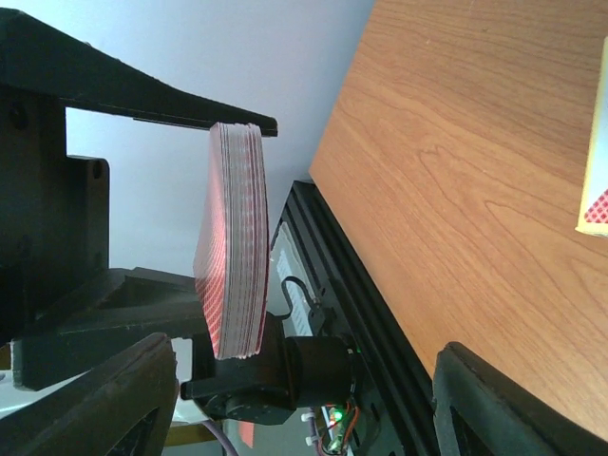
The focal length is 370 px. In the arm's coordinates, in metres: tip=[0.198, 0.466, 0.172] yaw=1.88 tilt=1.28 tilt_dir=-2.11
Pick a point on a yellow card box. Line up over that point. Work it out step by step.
Yellow card box: at (594, 201)
Where the gripper would land: right of the picture
Offset right in the picture ≈ 0.006 m, after correcting for the viewing angle (in raw pixels, the point is left of the landing spot)
Offset up in the picture ≈ 0.068 m
Picture right, in the arm's axes = (cos(yaw), sin(yaw)) = (cos(1.88), sin(1.88)) = (-0.304, 0.953)
Picture up, in the arm's axes = (-sin(yaw), cos(yaw)) = (-0.953, -0.304)
Move = offset right × picture right + offset up × picture up = 0.006 × (-0.304, 0.953) + 0.068 × (-0.953, -0.304) = (-0.067, -0.015) m
New position = tip + move = (0.198, 0.466) + (-0.067, -0.015) = (0.131, 0.451) m
Length of the move = √((-0.067)² + (-0.015)²) = 0.069 m
Lined up before the move (within 0.02 m)? 0.069 ≥ 0.02, so no
